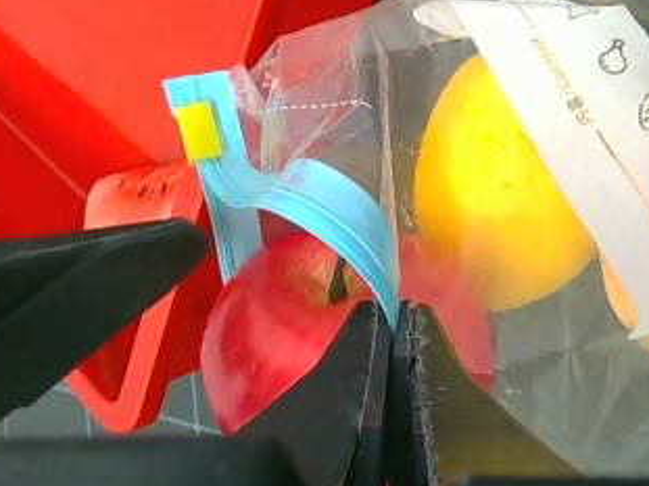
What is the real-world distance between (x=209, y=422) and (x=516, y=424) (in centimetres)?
35.9

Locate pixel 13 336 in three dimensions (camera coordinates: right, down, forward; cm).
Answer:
(-7.3, 2.2, 20.1)

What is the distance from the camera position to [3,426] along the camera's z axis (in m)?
0.58

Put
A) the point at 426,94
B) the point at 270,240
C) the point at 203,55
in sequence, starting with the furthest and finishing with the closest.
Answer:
the point at 203,55, the point at 270,240, the point at 426,94

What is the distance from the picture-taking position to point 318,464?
7.7 centimetres

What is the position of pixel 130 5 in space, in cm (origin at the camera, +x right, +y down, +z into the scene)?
(-9.8, -12.1, 42.5)

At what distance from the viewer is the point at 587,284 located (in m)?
0.17

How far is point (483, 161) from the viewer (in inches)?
6.69

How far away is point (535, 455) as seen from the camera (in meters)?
0.08

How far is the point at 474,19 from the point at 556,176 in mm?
38

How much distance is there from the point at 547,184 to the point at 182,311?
0.18 metres

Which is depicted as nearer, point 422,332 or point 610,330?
point 422,332

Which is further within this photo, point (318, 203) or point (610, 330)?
point (610, 330)

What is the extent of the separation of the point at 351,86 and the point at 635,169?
0.06m

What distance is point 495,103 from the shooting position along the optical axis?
0.556 ft

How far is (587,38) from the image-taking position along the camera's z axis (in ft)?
0.55

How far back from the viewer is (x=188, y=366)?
0.34 metres

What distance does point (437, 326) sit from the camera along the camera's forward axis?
13.1cm

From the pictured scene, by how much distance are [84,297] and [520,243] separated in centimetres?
10.5

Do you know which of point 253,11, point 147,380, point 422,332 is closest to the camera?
point 422,332

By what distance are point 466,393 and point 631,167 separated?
83 mm

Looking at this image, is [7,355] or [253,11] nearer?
[7,355]

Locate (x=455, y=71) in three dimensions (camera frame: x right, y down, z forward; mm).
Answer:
(29, -37, 174)
